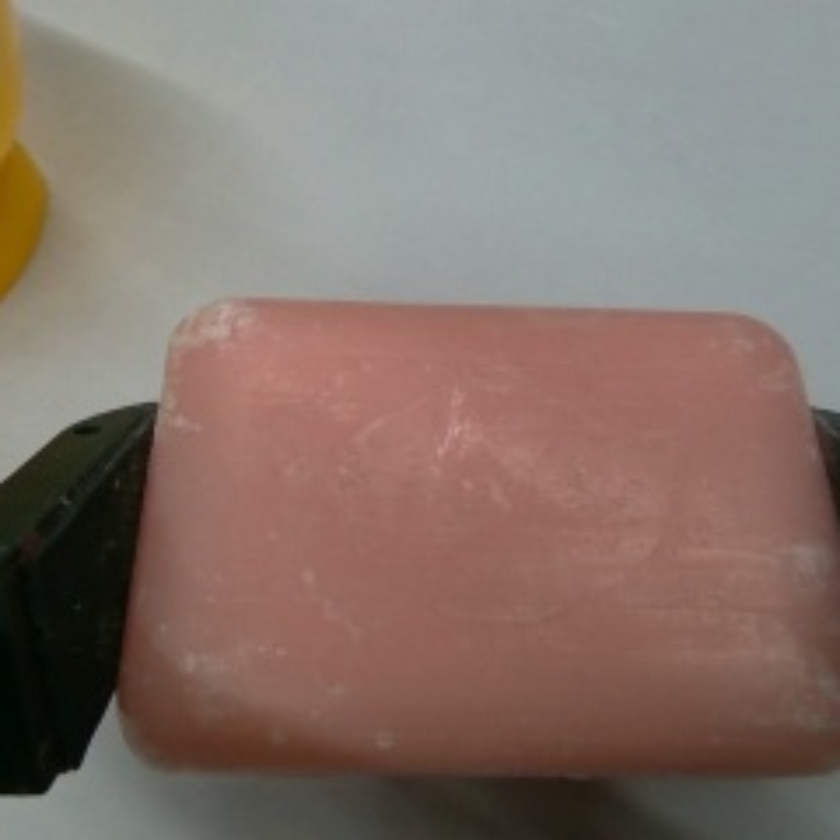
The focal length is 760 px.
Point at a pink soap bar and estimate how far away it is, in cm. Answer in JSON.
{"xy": [491, 568], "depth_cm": 7.6}
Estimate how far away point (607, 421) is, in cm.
8.3
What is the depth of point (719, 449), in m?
0.08
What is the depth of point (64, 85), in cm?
18.5
